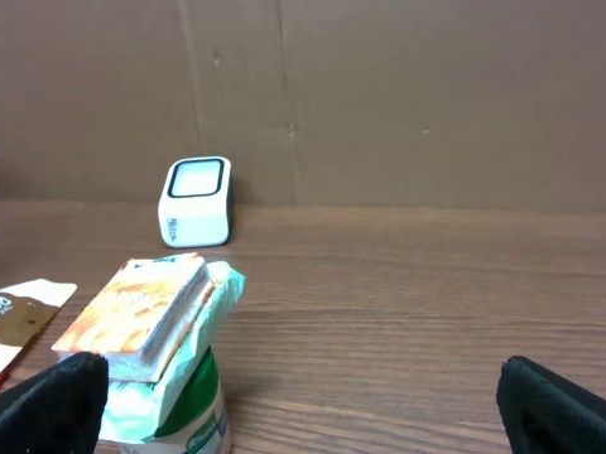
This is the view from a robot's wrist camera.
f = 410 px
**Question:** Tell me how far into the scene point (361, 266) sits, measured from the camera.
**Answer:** Point (361, 266) sits about 18.5 inches away.

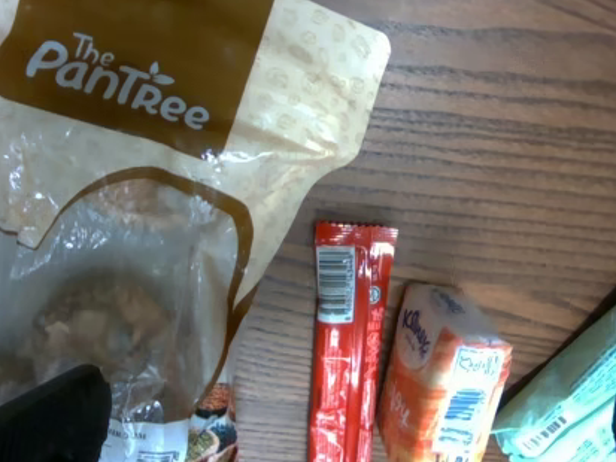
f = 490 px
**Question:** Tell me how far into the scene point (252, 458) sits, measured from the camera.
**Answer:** Point (252, 458) sits about 8.9 inches away.

